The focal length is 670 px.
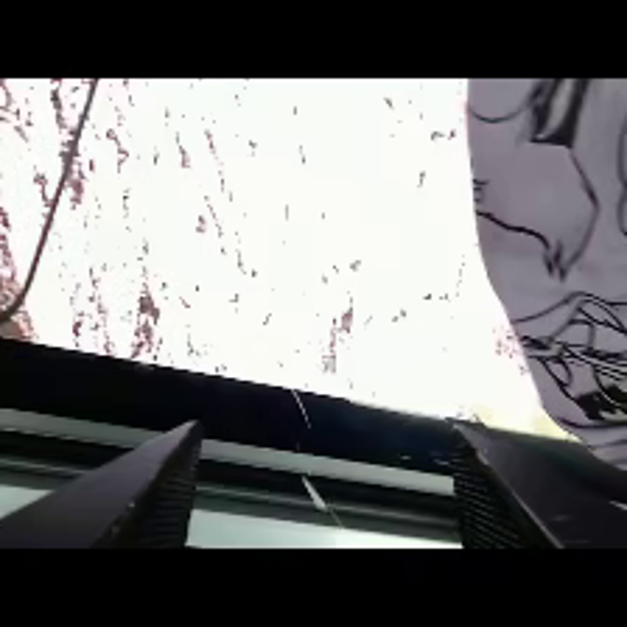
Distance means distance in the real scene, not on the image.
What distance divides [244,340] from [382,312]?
75 millimetres

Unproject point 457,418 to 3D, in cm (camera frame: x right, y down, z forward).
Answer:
(9.6, 5.5, 39.5)

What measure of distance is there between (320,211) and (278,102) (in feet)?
0.184

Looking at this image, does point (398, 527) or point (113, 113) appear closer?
point (113, 113)

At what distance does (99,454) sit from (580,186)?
0.972 feet

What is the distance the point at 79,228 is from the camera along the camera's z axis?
0.320 m

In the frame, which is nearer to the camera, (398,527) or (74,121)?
(74,121)

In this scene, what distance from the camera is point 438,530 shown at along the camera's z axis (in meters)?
0.432

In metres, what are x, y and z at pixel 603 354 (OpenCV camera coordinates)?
(0.180, 0.016, 0.391)

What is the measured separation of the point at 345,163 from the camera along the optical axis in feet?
1.070

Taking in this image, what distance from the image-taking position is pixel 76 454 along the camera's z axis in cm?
37.7

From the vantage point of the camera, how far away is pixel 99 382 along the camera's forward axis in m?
0.362

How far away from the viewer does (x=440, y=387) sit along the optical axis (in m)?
0.390

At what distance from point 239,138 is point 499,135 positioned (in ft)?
0.418

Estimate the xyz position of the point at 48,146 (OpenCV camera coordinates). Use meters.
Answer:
(-0.111, -0.081, 0.304)

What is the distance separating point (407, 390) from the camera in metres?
0.388

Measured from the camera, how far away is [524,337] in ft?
1.253

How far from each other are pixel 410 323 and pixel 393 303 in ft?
0.053

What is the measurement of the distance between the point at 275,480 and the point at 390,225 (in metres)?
0.168

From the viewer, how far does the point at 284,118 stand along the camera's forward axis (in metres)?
0.314
